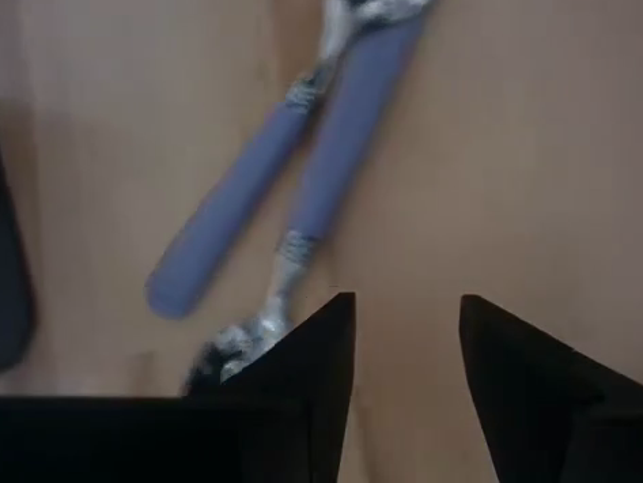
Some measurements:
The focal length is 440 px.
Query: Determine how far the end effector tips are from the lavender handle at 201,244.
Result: The gap is 81 millimetres.
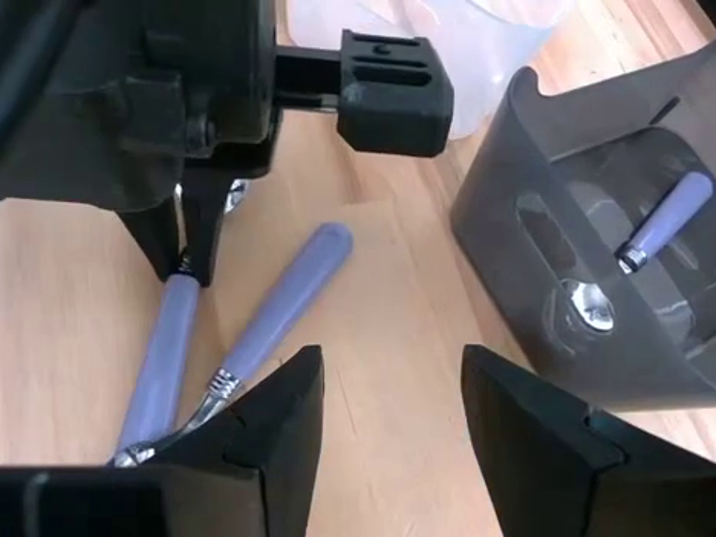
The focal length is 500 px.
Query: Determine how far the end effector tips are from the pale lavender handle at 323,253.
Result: The gap is 120 millimetres.
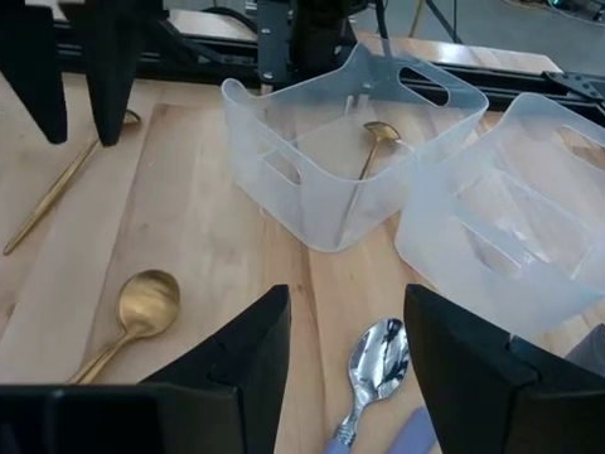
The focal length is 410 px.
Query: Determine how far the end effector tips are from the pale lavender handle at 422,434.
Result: The gap is 162 millimetres.
